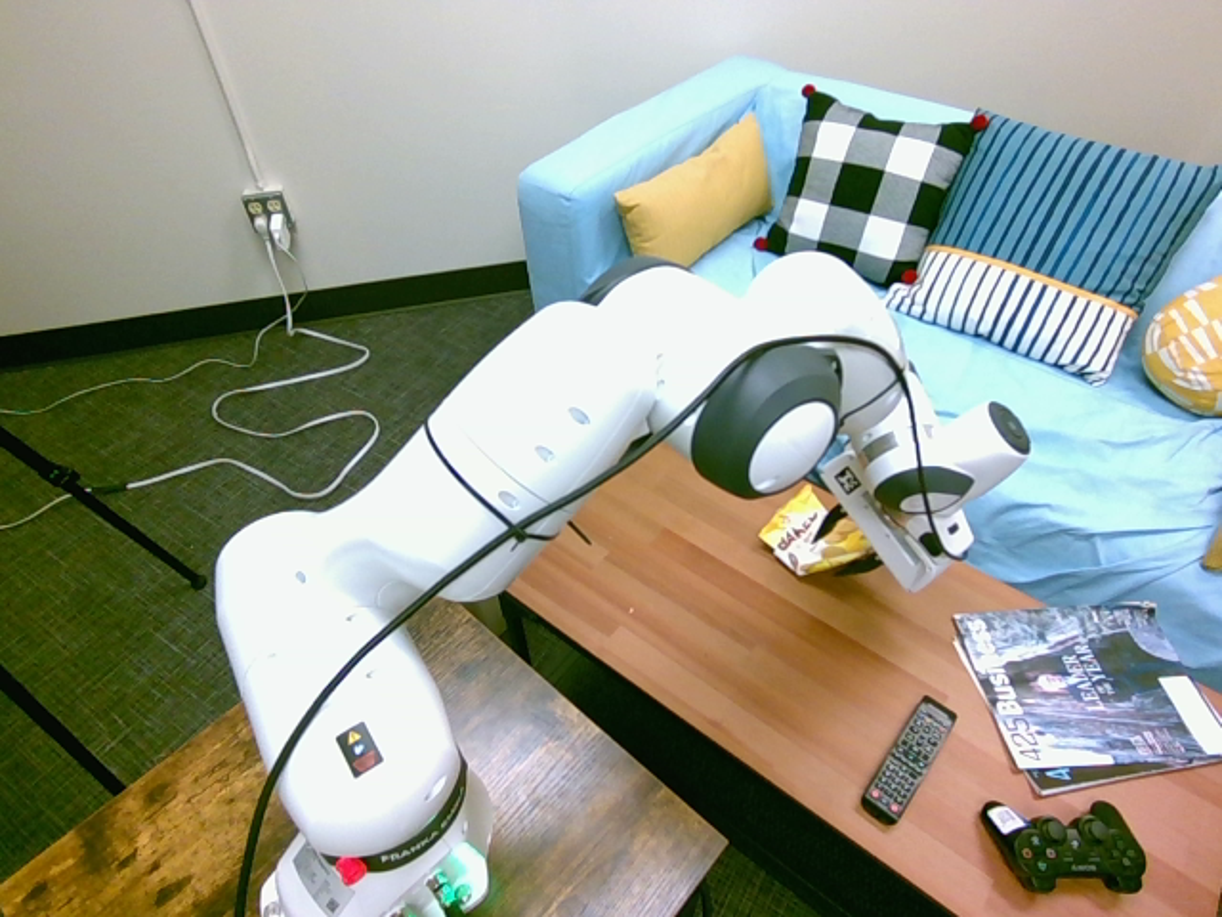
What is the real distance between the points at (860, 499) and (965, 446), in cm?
20.9
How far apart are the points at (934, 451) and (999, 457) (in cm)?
7.2
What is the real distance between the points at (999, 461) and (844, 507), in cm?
24.7
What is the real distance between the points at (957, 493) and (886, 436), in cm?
9.5
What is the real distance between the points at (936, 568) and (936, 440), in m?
0.20
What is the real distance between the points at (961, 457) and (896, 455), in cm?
6.6
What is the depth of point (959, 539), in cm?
89.0
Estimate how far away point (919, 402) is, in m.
0.81
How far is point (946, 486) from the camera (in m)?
0.77
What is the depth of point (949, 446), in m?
0.77
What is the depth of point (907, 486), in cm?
77.3
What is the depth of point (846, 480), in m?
0.98
